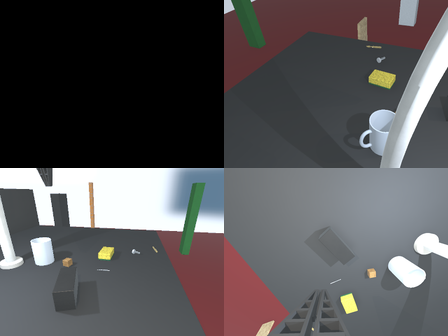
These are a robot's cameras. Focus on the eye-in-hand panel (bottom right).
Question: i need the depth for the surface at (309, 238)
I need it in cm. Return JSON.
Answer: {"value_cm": 41.7}

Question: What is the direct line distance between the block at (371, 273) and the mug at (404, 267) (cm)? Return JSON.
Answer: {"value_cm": 12.4}

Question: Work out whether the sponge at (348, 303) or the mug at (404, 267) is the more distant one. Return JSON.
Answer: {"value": "sponge"}

